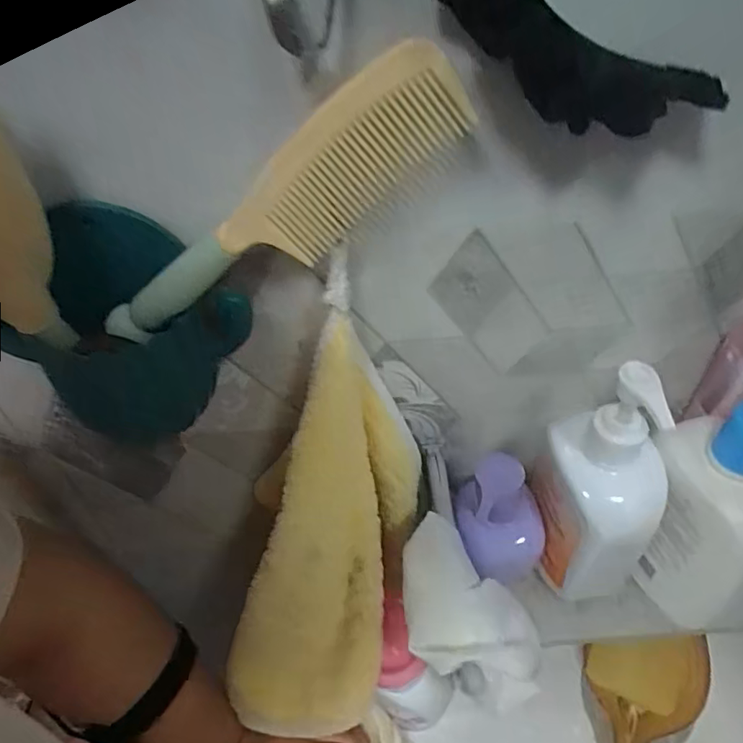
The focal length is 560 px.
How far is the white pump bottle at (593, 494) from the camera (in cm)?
33.8
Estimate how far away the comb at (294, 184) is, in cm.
25.8
